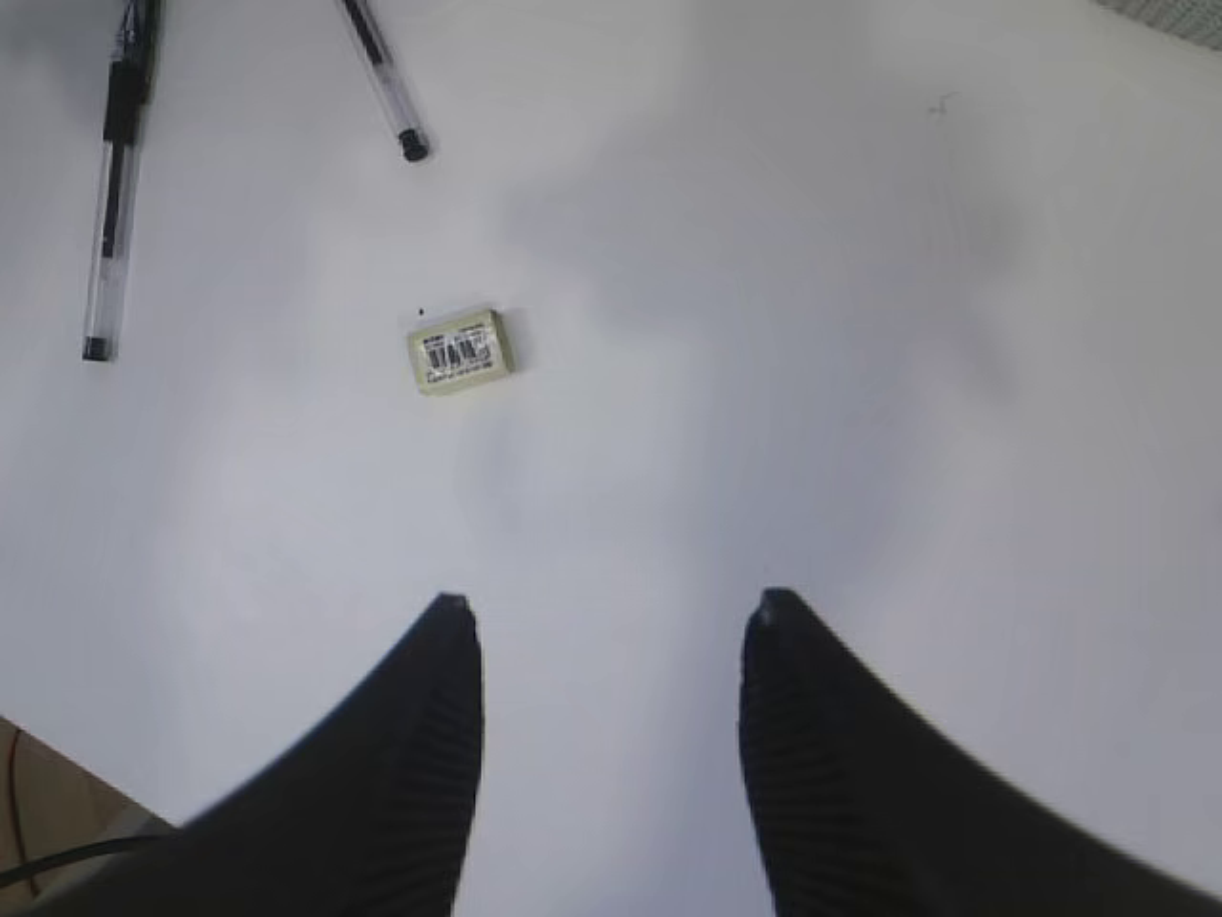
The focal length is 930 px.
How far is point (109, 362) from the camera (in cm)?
36.4
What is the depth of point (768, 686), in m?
0.103
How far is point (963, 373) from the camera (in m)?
0.300
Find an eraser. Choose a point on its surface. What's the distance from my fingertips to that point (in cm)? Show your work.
Where the fingertips would meet: pixel (605, 619), depth ≈ 12.1 cm
Eraser: pixel (463, 354), depth ≈ 32.1 cm
Forward = object depth − fingertip depth = 32.1 − 12.1 = 20.0 cm
Right of the fingertips ≈ -5.1 cm
Down from the fingertips ≈ -4.9 cm
Straight-line distance = √(forward² + right² + down²) = √(20.0² + (-5.1)² + (-4.9)²) = 21.2 cm
